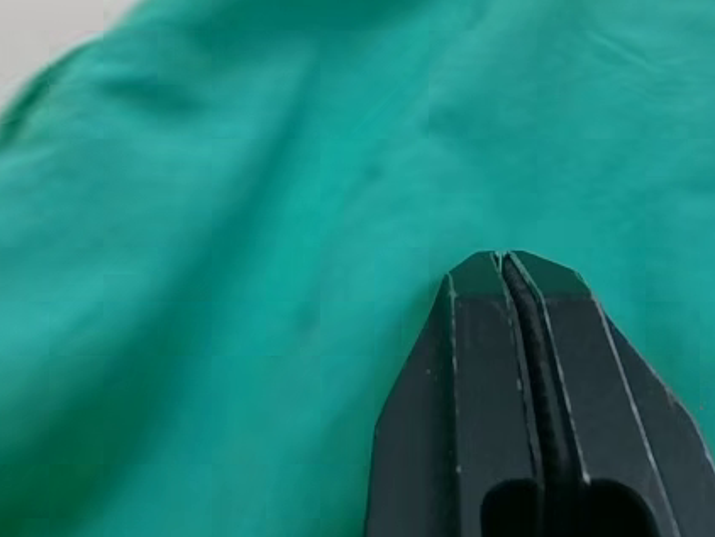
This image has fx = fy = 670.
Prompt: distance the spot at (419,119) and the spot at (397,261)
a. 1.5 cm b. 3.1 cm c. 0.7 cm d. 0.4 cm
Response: b. 3.1 cm

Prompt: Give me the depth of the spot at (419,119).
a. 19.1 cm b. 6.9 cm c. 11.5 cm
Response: c. 11.5 cm

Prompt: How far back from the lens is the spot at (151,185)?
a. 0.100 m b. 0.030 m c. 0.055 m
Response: a. 0.100 m

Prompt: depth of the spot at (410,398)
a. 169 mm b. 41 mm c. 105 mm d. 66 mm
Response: d. 66 mm

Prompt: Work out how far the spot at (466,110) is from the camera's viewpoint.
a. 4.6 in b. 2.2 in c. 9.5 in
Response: a. 4.6 in

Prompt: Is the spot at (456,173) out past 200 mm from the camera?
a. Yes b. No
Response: b. No

